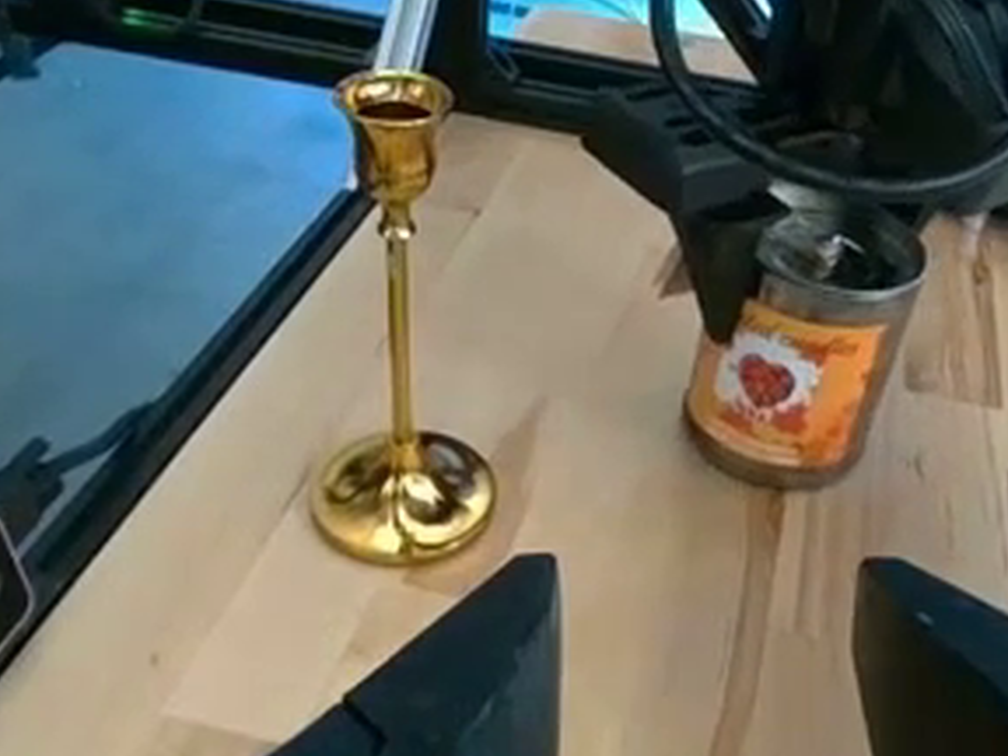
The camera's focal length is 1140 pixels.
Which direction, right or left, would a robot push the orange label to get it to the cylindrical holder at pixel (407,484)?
Left.

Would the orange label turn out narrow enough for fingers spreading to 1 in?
No.

